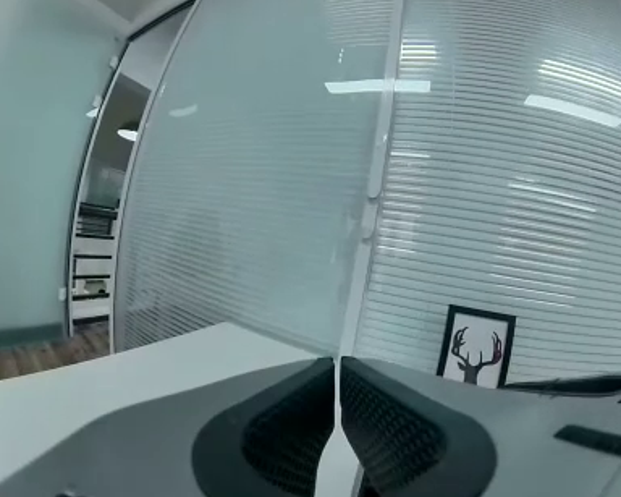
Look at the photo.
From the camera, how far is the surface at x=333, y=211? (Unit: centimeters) 61.2
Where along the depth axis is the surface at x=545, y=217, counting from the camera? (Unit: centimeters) 42.1
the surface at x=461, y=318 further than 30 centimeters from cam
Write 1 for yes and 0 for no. 1
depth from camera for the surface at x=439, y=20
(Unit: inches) 19.6
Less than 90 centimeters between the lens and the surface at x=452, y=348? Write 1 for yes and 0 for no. 1
